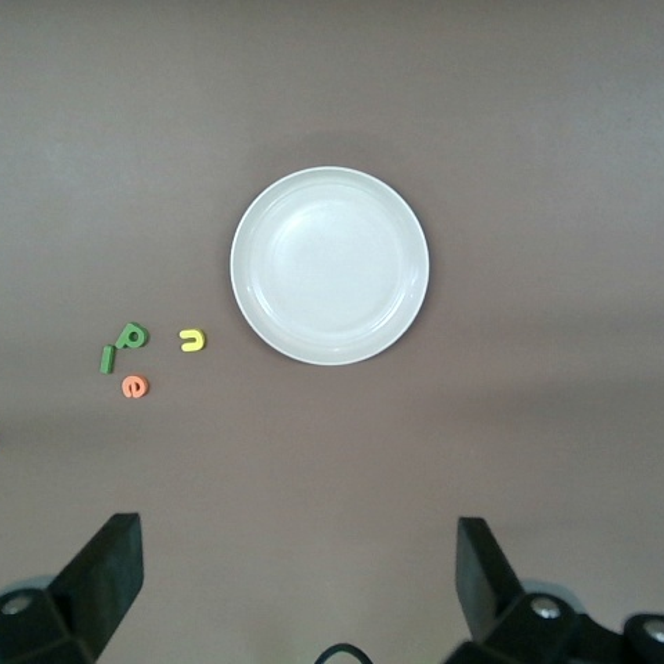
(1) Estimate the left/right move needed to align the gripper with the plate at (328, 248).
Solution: right: 0.3 centimetres
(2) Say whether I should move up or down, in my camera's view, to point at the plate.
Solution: up
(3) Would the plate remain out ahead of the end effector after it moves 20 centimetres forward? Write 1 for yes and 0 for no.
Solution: 1
